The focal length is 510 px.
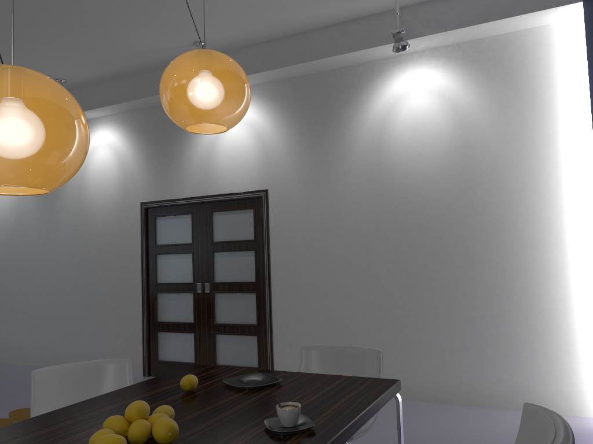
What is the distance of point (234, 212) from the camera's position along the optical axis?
562 cm

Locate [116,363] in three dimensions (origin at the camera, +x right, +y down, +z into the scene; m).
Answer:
(-1.01, 0.79, 2.87)

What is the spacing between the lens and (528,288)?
4.26 meters

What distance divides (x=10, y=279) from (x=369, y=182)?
5353mm

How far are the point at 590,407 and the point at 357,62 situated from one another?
359 centimetres

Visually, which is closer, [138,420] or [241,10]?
[138,420]

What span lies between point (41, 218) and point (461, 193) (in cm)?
548

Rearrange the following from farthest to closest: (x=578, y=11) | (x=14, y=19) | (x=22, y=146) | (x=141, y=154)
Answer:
(x=141, y=154), (x=14, y=19), (x=578, y=11), (x=22, y=146)

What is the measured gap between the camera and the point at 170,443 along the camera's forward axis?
61.0 inches

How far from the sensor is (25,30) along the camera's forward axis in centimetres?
471

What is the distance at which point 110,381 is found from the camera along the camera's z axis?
2836 millimetres

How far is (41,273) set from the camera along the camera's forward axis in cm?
690

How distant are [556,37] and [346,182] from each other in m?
2.16

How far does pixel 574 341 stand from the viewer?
4093 millimetres

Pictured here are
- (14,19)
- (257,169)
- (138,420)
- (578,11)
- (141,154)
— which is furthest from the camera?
(141,154)

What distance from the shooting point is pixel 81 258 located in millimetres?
6582

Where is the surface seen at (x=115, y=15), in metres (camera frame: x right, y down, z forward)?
(-1.58, -1.81, 4.48)

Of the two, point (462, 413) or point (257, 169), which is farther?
point (257, 169)

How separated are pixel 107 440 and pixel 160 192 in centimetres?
485

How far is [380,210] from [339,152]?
726 mm

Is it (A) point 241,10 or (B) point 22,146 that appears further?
(A) point 241,10

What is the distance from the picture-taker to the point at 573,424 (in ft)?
12.7

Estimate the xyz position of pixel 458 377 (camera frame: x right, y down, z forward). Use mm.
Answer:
(1413, 1358, 4468)
